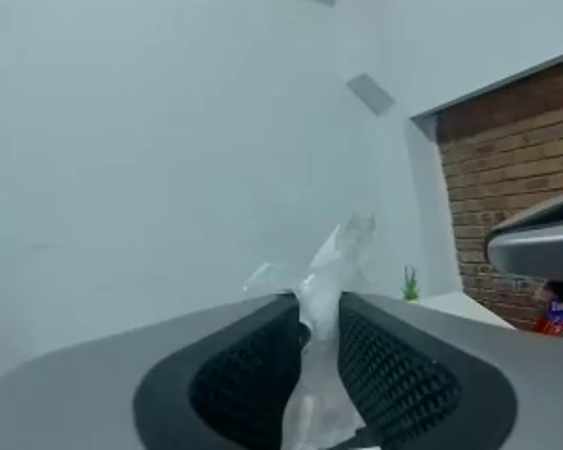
Can you tell how far the spot at pixel (253,134) is from the camera (centimeters)? Number only.
Answer: 123
In this picture, how far from the camera is the spot at pixel (403,36) (centimeters)? Number only.
Answer: 126
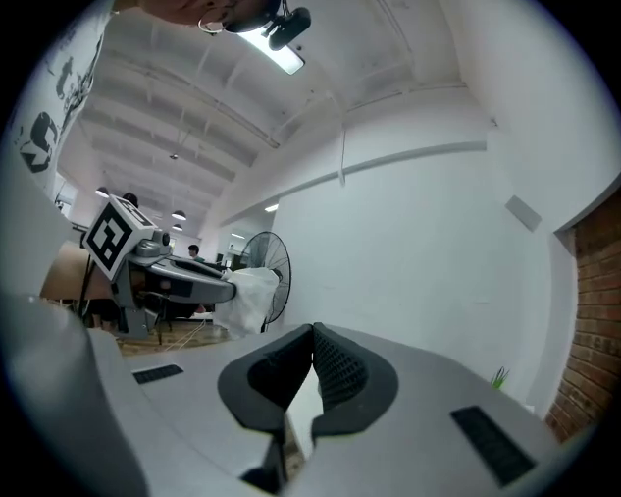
Can you tell how far the spot at pixel (205,162) is from the camera (centimeters)? Number only.
Answer: 358
In this picture, how far from the camera is the spot at pixel (376,230) (centimeters)? Number only.
Answer: 118
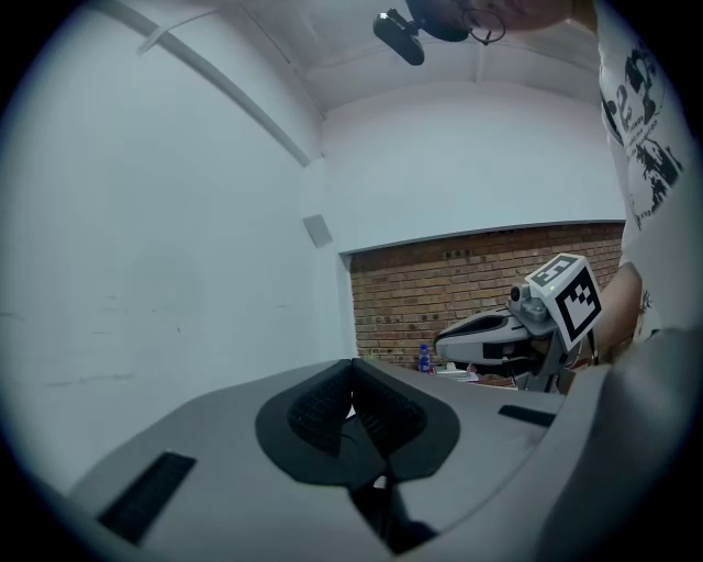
Can you tell how far the spot at pixel (359,330) is from the camera (centimeters)? Number only.
Answer: 143
In this picture, how far from the camera is the spot at pixel (504,227) (centimeters)? Number only.
Answer: 100
